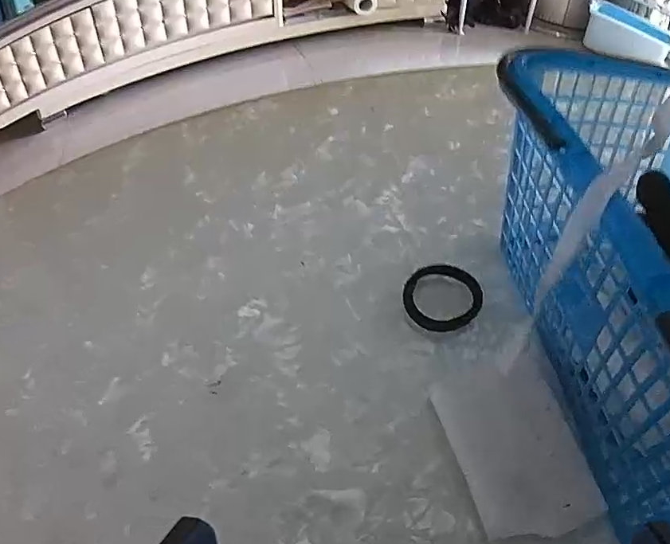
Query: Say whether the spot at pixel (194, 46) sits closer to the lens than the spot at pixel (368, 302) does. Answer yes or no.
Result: No.
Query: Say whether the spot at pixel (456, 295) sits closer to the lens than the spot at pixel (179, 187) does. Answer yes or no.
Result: Yes.
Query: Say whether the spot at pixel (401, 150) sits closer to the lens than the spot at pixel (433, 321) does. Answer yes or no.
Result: No.
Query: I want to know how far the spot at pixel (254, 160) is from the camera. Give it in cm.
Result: 37.9 cm.
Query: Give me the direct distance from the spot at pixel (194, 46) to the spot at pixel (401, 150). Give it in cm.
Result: 123.1 cm.
